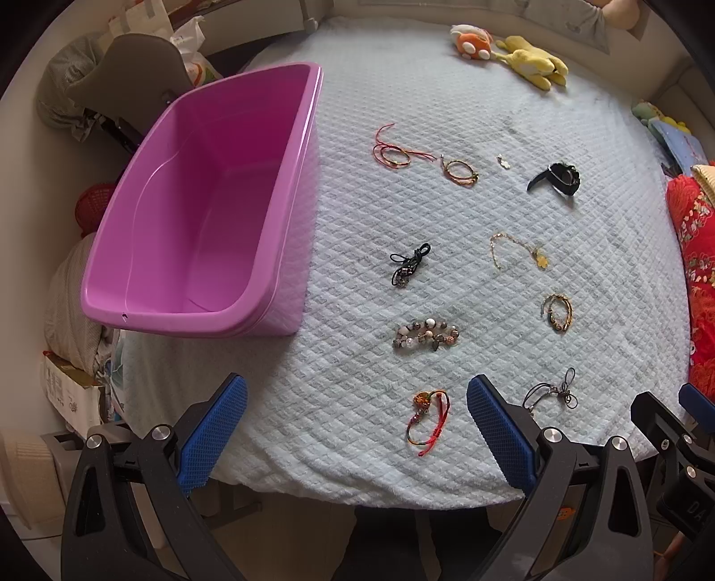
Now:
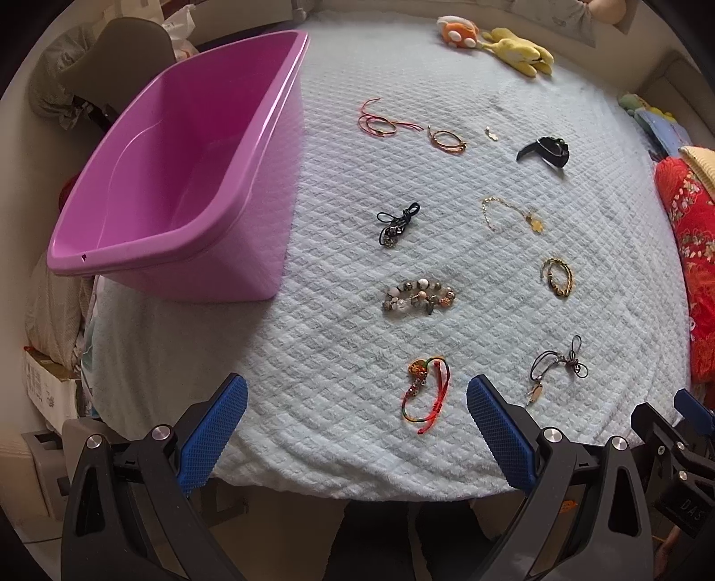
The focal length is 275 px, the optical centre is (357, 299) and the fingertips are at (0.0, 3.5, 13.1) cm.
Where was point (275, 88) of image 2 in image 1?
[296, 140]
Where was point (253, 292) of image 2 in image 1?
[277, 331]
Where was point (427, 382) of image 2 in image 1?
[429, 411]
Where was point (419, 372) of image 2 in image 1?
[423, 403]
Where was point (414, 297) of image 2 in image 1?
[422, 336]
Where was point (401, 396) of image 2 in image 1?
[407, 422]
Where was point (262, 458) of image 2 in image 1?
[286, 471]
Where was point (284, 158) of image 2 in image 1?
[303, 202]
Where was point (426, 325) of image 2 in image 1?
[431, 360]
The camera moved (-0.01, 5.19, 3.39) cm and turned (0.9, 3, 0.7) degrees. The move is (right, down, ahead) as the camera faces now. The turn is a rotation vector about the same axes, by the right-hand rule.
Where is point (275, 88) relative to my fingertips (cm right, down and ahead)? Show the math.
In image 1: (296, 140)
Lens distortion: too large to triangulate
Depth by eye: about 16.7 cm
Right of the camera: about -6.7 cm
Down from the camera: about -17.1 cm
From the fingertips = (right, down, depth) - fingertips = (-6.7, -17.1, 16.7) - (0.0, 3.5, 13.1) = (-6.7, -20.6, 3.6) cm
Between the fingers? no
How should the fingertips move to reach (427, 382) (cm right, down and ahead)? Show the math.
In image 1: (429, 411)
Lens distortion: too large to triangulate
Depth by eye: about 27.8 cm
Right of the camera: about 7.5 cm
Down from the camera: about 9.0 cm
From the fingertips = (right, down, depth) - fingertips = (7.5, 9.0, 27.8) - (0.0, 3.5, 13.1) = (7.5, 5.5, 14.7) cm
Between the fingers? no
